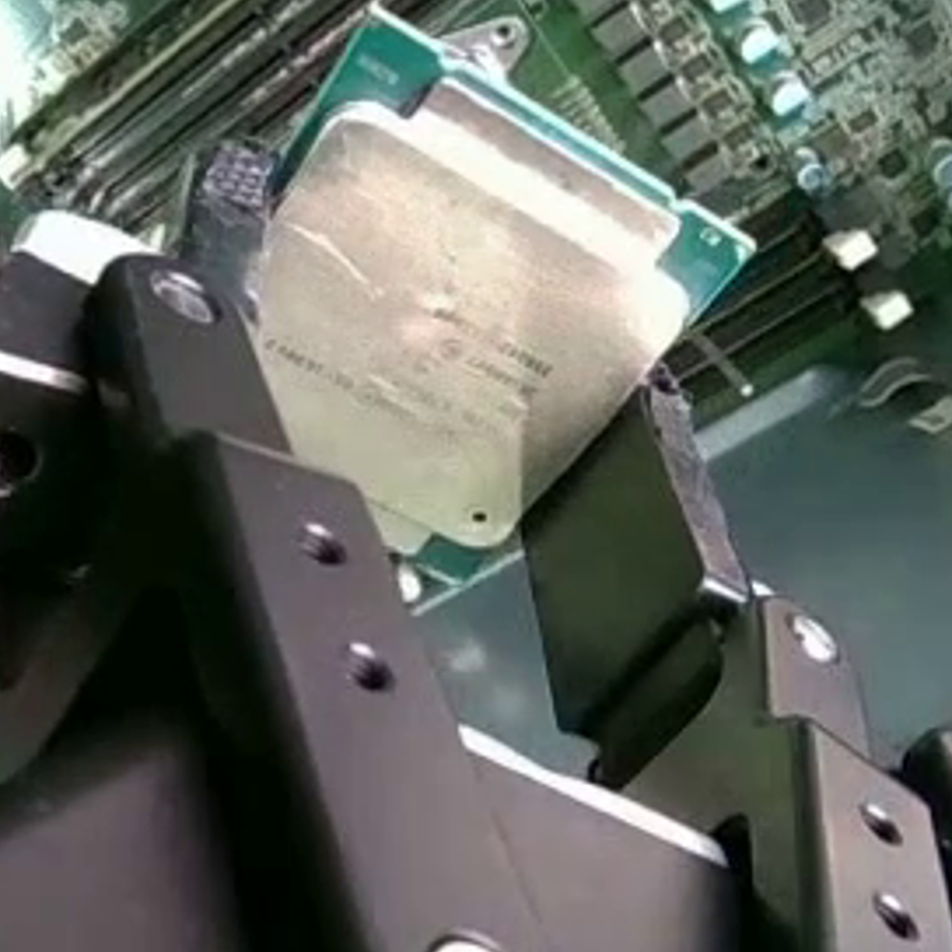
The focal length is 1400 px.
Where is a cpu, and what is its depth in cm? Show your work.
Position in the image: (460, 327)
Opposite edges: (274, 200), (609, 416)
Size in pixels = sqrt((609 - 274)^2 + (416 - 200)^2) = 399 px
True size ≈ 4.3 cm
Depth = focal length * true size / size in pixels = 1400 * 4.3 / 399 = 15.1 cm
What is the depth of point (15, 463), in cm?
11.1
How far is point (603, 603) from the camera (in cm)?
14.6
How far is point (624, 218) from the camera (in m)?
0.14
